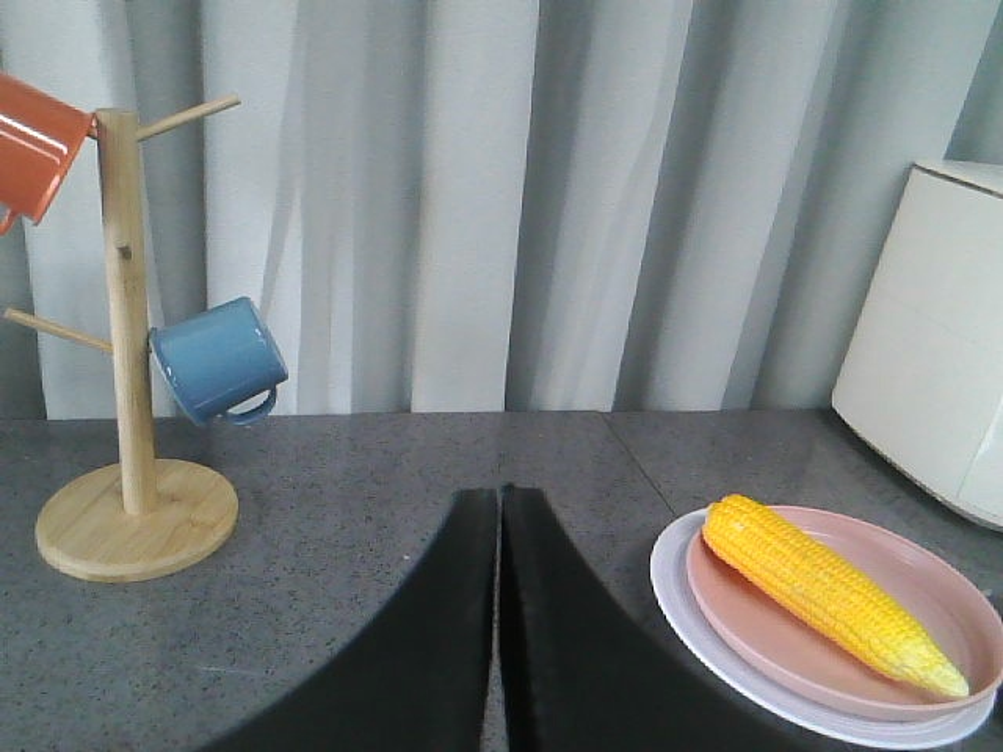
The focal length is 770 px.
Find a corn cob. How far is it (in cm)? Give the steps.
Pixel: (826, 592)
Edge pixels: (816, 630), (860, 571)
Size in pixels = √((860 - 816)² + (630 - 571)²) = 74 px
Real size ≈ 4.8 cm
Depth = focal length × real size / size in pixels = 770 × 4.8 / 74 = 49.9 cm
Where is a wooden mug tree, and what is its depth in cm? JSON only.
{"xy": [130, 472], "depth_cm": 53.7}
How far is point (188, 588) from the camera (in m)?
0.510
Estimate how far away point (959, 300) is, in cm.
70.3
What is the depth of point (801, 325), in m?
0.865
